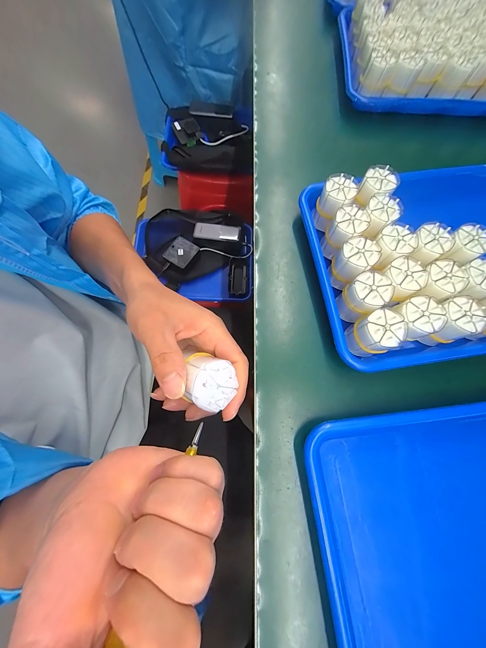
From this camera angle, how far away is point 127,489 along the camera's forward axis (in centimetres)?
14.5

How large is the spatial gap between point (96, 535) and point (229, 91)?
117.1cm

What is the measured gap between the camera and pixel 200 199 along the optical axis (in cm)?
75.8

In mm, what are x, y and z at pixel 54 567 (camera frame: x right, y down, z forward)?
(-87, 113, 111)

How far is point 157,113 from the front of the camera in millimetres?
952

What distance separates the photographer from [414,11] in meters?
0.38

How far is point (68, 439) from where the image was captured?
0.970 ft

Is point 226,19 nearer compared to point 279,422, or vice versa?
point 279,422

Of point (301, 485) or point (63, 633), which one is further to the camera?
point (301, 485)

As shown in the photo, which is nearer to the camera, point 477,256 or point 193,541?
point 193,541

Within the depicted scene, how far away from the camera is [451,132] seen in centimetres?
40.6

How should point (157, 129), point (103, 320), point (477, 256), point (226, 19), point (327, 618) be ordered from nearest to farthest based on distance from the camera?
point (327, 618) → point (477, 256) → point (103, 320) → point (226, 19) → point (157, 129)

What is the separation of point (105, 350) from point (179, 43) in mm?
943

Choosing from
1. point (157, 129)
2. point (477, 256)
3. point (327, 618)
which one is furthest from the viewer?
point (157, 129)

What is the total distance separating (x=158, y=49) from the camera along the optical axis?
0.78m

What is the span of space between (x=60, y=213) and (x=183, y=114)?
66.4cm

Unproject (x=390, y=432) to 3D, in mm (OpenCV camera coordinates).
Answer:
(156, 114, 253)

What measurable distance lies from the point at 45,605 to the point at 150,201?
5.030 feet

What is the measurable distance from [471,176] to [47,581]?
56.1 cm

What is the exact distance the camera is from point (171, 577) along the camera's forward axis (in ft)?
0.33

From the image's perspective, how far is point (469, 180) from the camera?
1.099 ft

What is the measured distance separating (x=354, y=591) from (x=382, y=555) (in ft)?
0.14

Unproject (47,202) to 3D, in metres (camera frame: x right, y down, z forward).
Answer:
(-0.213, -0.132, 0.262)
